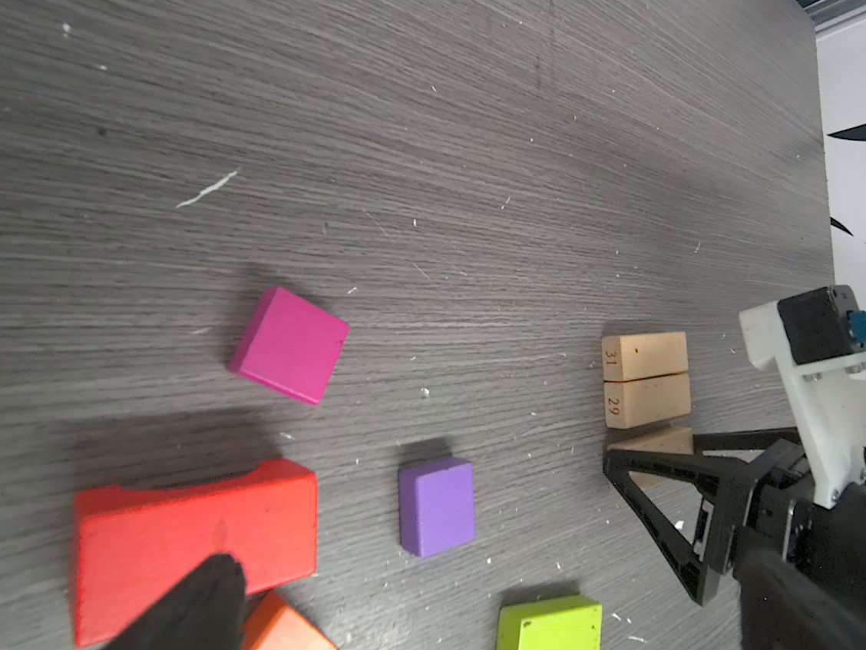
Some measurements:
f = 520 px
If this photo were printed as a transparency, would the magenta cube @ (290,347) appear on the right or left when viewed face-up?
left
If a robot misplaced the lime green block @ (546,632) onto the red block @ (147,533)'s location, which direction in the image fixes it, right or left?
right
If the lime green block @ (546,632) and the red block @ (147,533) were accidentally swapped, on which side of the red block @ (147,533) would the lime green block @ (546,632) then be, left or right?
left
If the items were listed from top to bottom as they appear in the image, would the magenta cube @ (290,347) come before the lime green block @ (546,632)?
yes
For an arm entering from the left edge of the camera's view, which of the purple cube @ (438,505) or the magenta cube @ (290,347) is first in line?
the magenta cube
